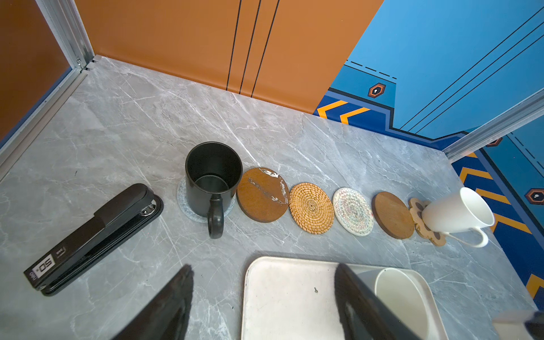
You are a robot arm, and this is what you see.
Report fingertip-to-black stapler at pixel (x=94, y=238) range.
approximately 256 mm
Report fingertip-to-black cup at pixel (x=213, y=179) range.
approximately 284 mm
